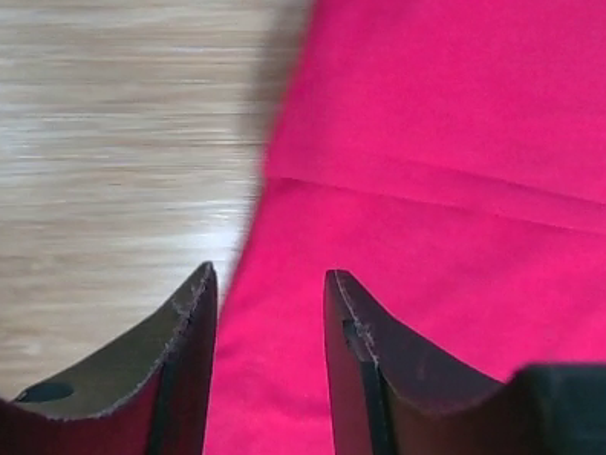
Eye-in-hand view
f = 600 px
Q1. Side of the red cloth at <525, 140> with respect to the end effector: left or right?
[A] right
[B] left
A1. [A] right

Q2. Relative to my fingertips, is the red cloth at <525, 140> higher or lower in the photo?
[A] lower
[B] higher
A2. [B] higher

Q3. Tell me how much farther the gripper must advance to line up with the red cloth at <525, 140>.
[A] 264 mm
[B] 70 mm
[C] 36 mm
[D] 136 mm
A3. [B] 70 mm

